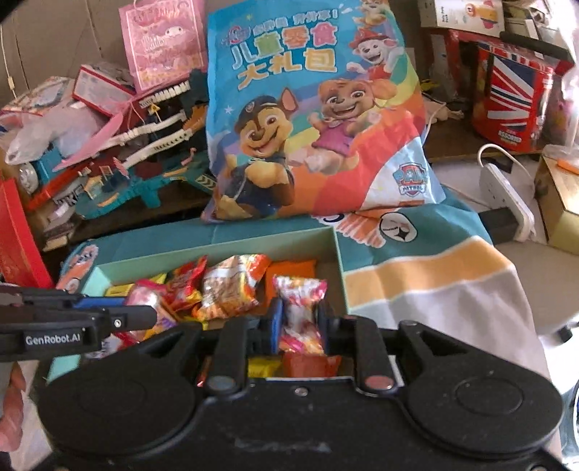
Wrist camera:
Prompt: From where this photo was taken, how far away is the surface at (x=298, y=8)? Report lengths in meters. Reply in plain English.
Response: Close to 0.387 meters.

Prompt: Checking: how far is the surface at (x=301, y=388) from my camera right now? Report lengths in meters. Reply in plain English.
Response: Approximately 0.056 meters.

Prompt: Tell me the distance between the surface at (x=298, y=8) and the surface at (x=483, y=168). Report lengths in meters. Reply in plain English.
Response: Approximately 0.468 meters.

